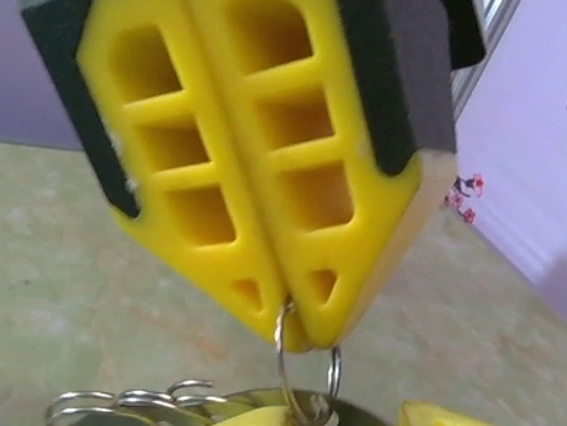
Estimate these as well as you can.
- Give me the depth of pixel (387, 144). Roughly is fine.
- about 72 millimeters
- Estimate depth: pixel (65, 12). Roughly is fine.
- about 79 millimeters
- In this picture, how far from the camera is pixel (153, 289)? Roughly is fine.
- about 432 millimeters
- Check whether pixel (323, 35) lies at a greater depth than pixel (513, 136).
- no
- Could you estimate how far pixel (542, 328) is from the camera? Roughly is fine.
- about 576 millimeters
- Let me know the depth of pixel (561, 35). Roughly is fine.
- about 667 millimeters
